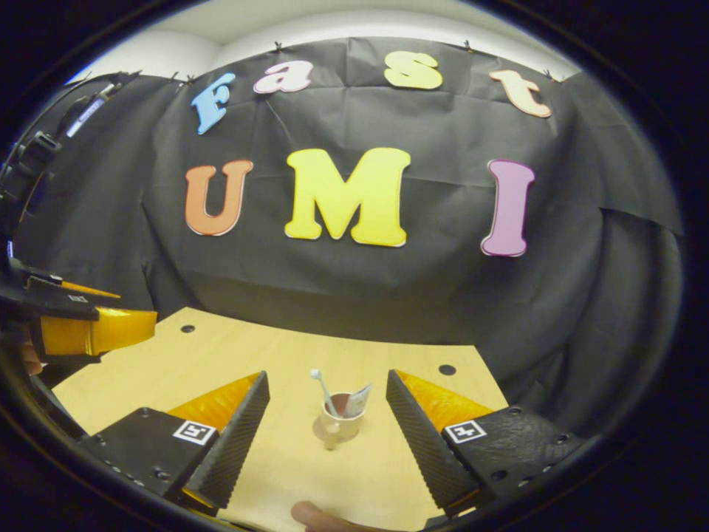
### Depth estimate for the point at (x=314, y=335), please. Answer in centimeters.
The camera is 78.0 cm from the point at (x=314, y=335).

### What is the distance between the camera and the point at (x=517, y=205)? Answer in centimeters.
Depth: 55.0 cm.

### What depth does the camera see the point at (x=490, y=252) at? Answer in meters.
0.611 m or so.

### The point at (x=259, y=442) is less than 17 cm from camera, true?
Nope

